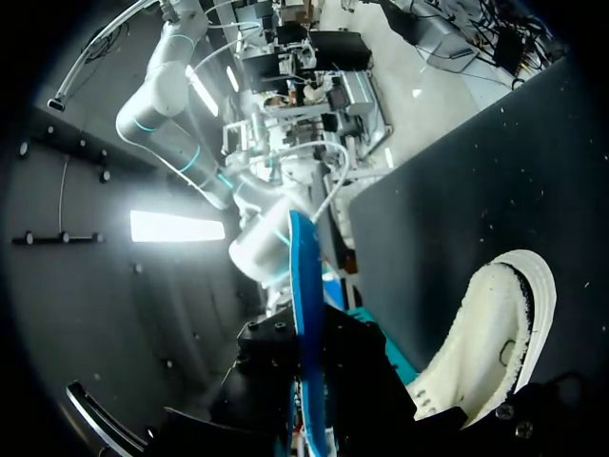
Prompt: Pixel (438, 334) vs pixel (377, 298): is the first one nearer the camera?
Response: Yes

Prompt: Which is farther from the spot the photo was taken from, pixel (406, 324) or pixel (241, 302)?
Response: Pixel (241, 302)

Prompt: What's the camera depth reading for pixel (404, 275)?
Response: 12.8 inches

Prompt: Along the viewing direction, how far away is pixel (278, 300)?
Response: 11.5 inches

